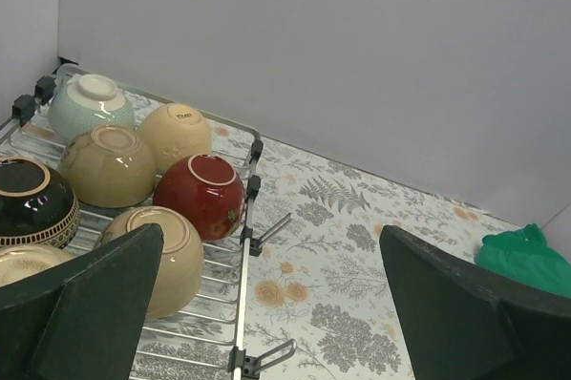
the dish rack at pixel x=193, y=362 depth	0.375 m
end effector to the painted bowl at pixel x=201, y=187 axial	0.187 m
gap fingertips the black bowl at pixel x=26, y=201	0.276 m
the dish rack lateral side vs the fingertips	Left
